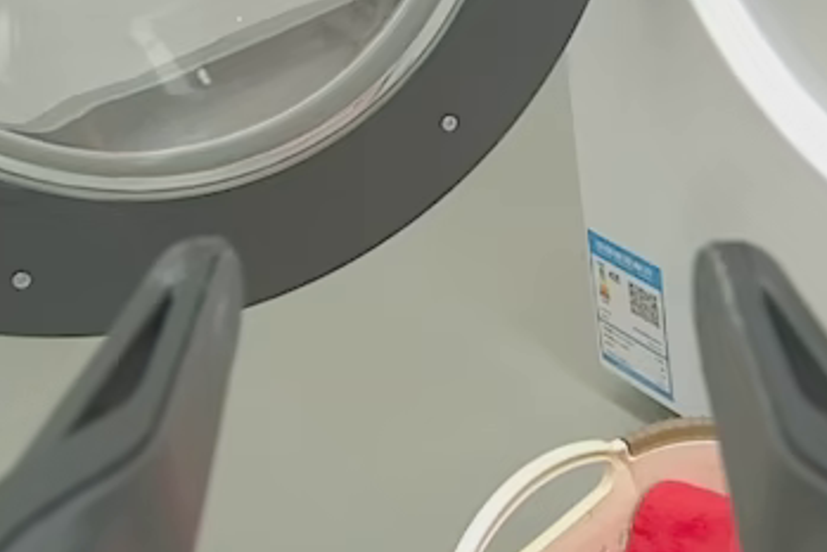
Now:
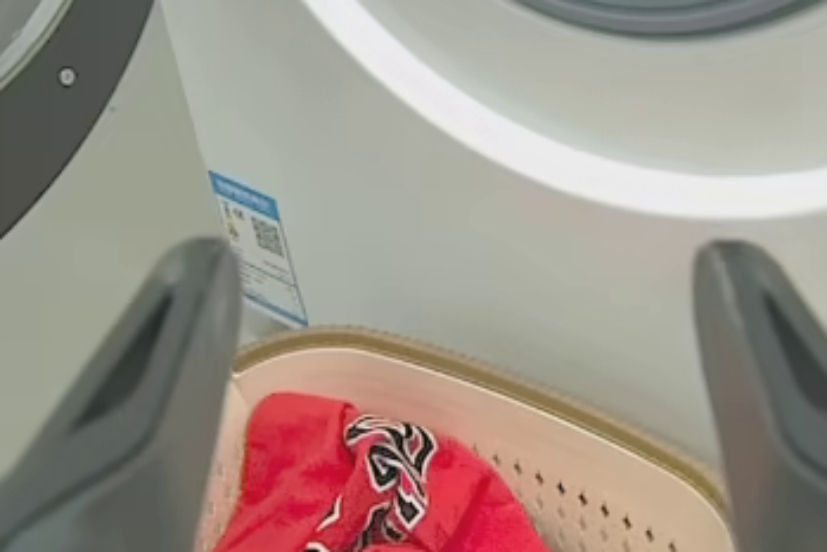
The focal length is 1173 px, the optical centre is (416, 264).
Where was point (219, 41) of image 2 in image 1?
[625, 102]
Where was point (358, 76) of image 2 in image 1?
[785, 159]
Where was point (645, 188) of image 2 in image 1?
out of view
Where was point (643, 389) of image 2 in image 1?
out of view
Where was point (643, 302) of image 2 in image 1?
out of view
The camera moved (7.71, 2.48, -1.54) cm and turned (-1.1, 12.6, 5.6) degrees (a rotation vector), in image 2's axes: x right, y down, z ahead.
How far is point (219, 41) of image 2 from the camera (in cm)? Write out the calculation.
In image 1: (625, 102)
Lens distortion: small
Without the rotation = (625, 102) rotated by (1.1, -12.6, -5.6) degrees = (348, 74)
Disparity in x = 348 - 219 = 129 px
Pixels from centre = 348 - 416 = -68 px
Depth = (focal length * move right - pixels from centre * move ahead) / disparity = (1173 * 7.71 - (-68) * (-1.54)) / 129 = (9043.83 - 104.72) / 129 = 8939.11 / 129 = 69.3 cm
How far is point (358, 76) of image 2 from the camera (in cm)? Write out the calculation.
In image 1: (785, 159)
Lens distortion: small
Without the rotation = (785, 159) rotated by (1.1, -12.6, -5.6) degrees = (504, 119)
Disparity in x = 504 - 358 = 146 px
Pixels from centre = 504 - 416 = 88 px
Depth = (focal length * move right - pixels from centre * move ahead) / disparity = (1173 * 7.71 - 88 * (-1.54)) / 146 = (9043.83 - (-135.52)) / 146 = 9179.35 / 146 = 62.9 cm
